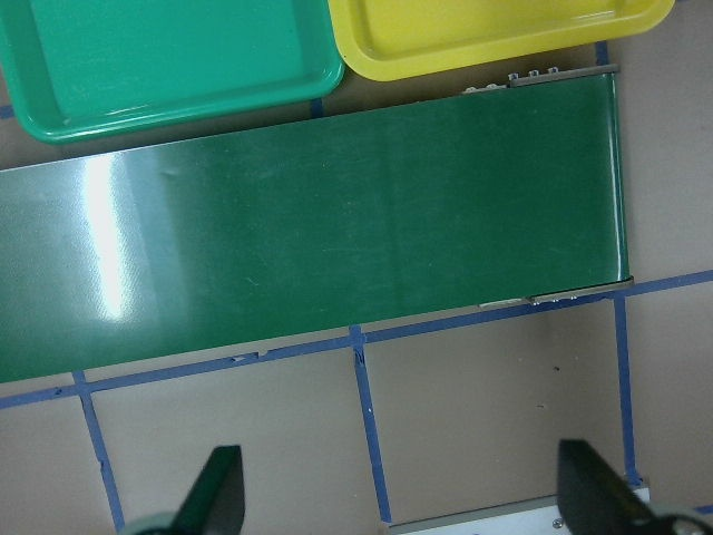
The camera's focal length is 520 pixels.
(1) I want to know how far pixel (457, 328) is from the camera.
A) 92.5cm
B) 45.5cm
Solution: B
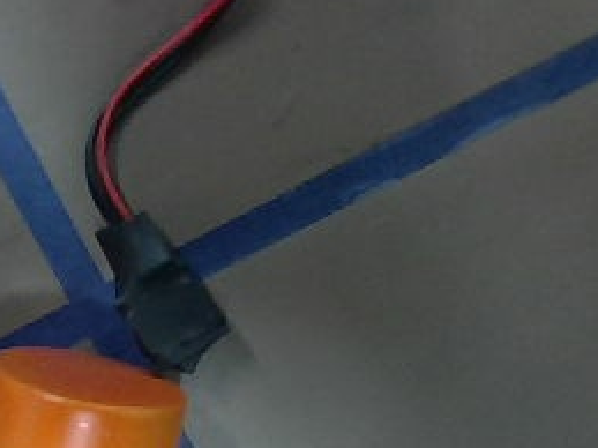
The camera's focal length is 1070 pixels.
(2) I want to know how far pixel (287, 56) is from the camera.
A) 26.0cm
B) 85.6cm
C) 47.1cm
Solution: A
